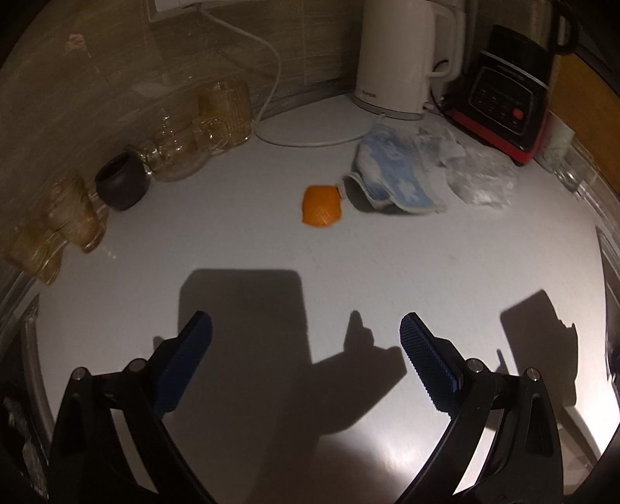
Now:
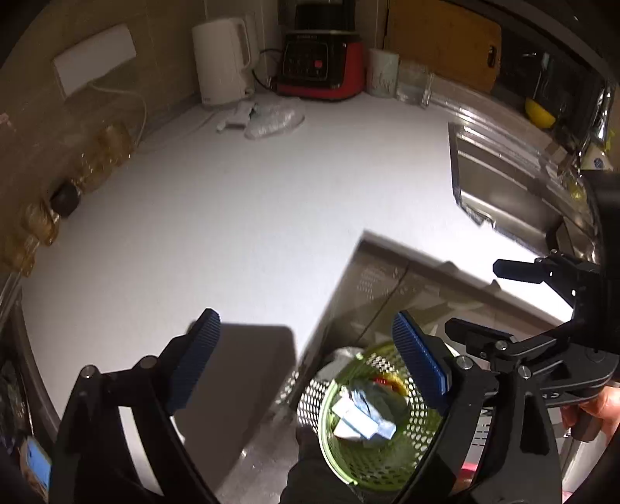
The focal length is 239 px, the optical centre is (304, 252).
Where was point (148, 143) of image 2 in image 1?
[277, 128]
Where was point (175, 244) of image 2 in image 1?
[386, 405]
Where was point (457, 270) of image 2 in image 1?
out of view
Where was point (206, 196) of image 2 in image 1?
[432, 307]
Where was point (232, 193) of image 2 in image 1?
[471, 316]
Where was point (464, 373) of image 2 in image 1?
on the gripper
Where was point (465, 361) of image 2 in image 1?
on the gripper
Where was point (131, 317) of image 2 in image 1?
out of view
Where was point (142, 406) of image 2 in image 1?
on the gripper
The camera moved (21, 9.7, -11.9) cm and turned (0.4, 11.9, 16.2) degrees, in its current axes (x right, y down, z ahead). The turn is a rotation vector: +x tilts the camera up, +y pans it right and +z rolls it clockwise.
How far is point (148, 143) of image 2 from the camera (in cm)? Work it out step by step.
In image 1: (277, 128)
Lens distortion: too large to triangulate
Estimated depth ~ 43.3 cm
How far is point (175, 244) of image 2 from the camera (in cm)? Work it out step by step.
In image 1: (386, 405)
Lens distortion: too large to triangulate
Estimated depth ~ 25.7 cm
